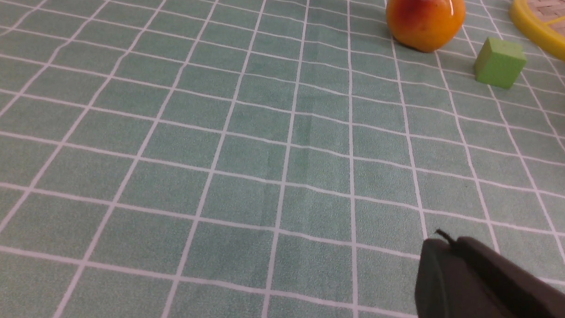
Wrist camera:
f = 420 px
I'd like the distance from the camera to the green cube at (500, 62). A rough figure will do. Depth: 0.39m.
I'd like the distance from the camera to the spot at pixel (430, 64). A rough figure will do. Depth: 0.42m.
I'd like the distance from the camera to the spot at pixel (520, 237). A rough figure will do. Depth: 0.27m.
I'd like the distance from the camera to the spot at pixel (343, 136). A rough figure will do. Depth: 0.31m.
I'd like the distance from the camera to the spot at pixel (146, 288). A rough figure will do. Depth: 0.21m.
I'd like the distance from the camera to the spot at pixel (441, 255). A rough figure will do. Depth: 0.10m.
